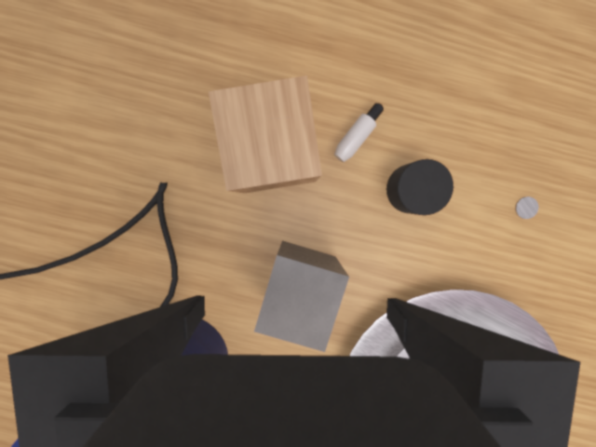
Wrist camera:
| horizontal and vertical TCP correction for the plug | right by 0.046m / up by 0.109m |
| horizontal and vertical TCP correction for the coin | right by 0.187m / up by 0.053m |
| horizontal and vertical TCP correction for the cylinder | right by 0.089m / up by 0.069m |
| horizontal and vertical TCP correction for the block near (266, 135) | left by 0.017m / up by 0.099m |
| horizontal and vertical TCP correction for the block near (303, 296) | right by 0.004m / up by 0.003m |
